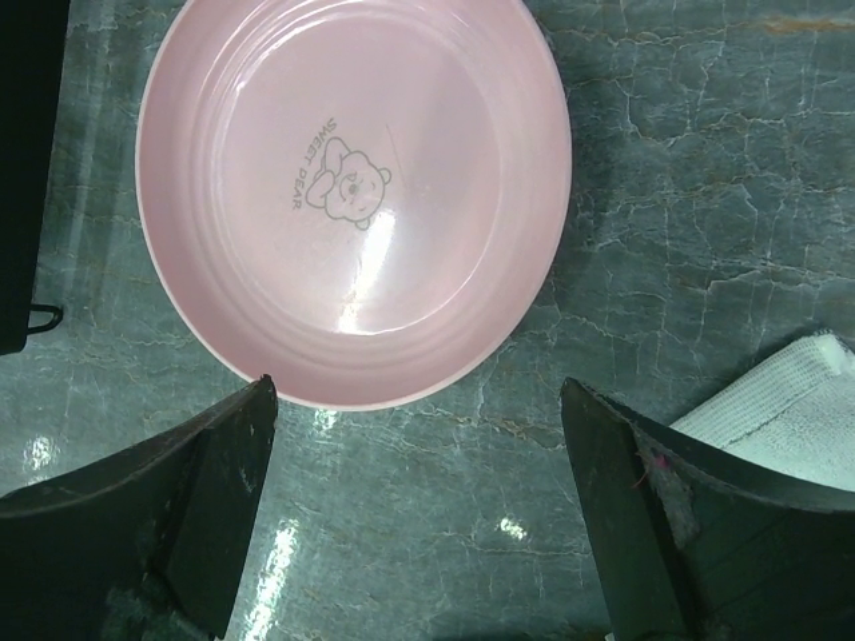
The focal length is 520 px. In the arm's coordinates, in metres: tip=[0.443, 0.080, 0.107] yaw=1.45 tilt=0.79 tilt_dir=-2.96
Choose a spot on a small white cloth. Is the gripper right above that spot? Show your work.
Small white cloth: pixel (784, 417)
Spot straight below the gripper: (466, 354)
Error right in the picture ≈ 0.118 m
Error up in the picture ≈ -0.021 m
Picture right, in the arm's axes = (cos(yaw), sin(yaw)) = (cos(1.45), sin(1.45)) = (0.121, 0.993)
Picture up, in the arm's axes = (-sin(yaw), cos(yaw)) = (-0.993, 0.121)
Move = error right · picture right + error up · picture up = 0.118 · (0.121, 0.993) + (-0.021) · (-0.993, 0.121) = (0.035, 0.115) m
Goal = tip + move = (0.443, 0.080) + (0.035, 0.115) = (0.478, 0.195) m
Distance to move = √(0.035² + 0.115²) = 0.120 m
Lined up (within 0.02 m)? 0.120 ≥ 0.02, so no
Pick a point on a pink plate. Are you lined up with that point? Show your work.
Pink plate: pixel (354, 160)
Spot straight below the gripper: (466, 354)
Error right in the picture ≈ -0.056 m
Error up in the picture ≈ 0.083 m
Picture right, in the arm's axes = (cos(yaw), sin(yaw)) = (cos(1.45), sin(1.45)) = (0.121, 0.993)
Picture up, in the arm's axes = (-sin(yaw), cos(yaw)) = (-0.993, 0.121)
Move = error right · picture right + error up · picture up = -0.056 · (0.121, 0.993) + 0.083 · (-0.993, 0.121) = (-0.089, -0.046) m
Goal = tip + move = (0.443, 0.080) + (-0.089, -0.046) = (0.354, 0.034) m
Distance to move = √((-0.089)² + (-0.046)²) = 0.100 m
Lined up (within 0.02 m)? 0.100 ≥ 0.02, so no
